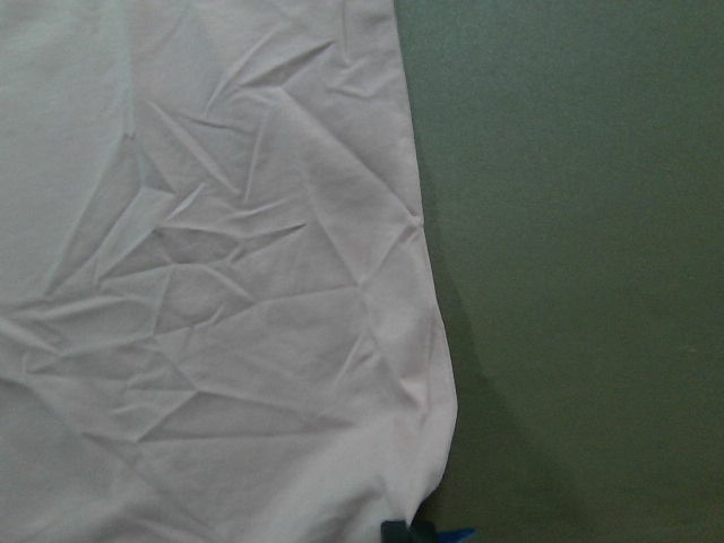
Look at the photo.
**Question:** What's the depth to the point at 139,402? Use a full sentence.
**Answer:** The depth of the point at 139,402 is 20.6cm.

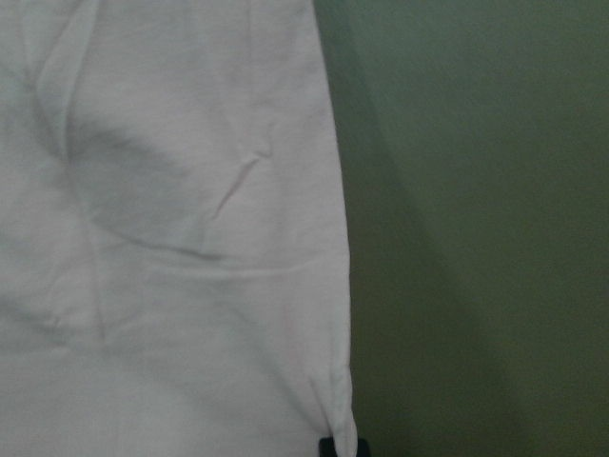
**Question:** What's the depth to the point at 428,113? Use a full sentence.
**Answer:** The depth of the point at 428,113 is 17.1cm.

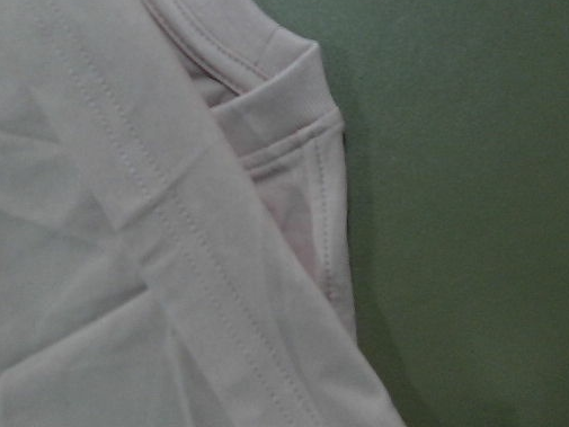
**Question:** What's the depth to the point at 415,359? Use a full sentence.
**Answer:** The depth of the point at 415,359 is 15.2cm.

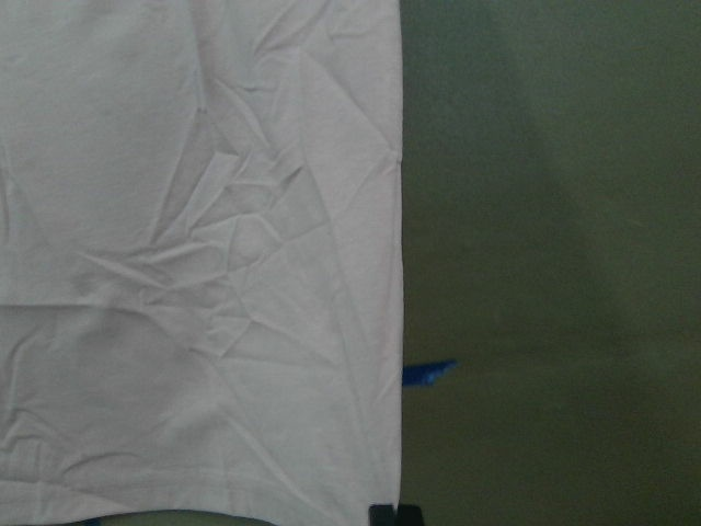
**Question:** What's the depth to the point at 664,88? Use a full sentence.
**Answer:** The depth of the point at 664,88 is 22.8cm.

